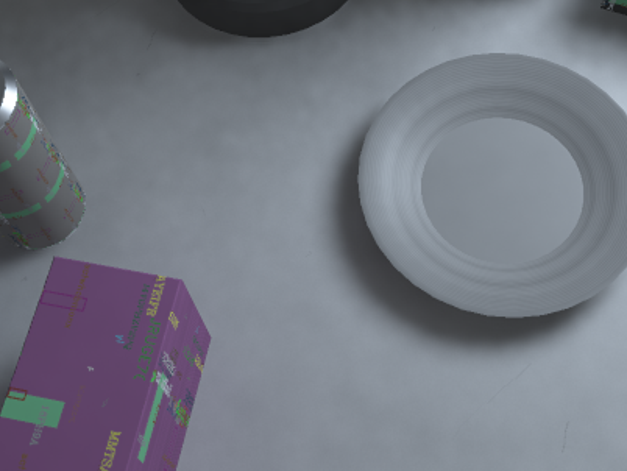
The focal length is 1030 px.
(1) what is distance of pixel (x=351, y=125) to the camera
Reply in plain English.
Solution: Somewhere near 61.9 centimetres.
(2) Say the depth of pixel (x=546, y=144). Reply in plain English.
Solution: I'd say 60.2 centimetres.
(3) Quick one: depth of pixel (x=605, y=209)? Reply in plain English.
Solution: The depth is 57.7 centimetres.
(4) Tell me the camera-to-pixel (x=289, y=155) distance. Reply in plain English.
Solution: Approximately 61.4 centimetres.
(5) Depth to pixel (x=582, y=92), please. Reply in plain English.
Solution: About 60.0 centimetres.
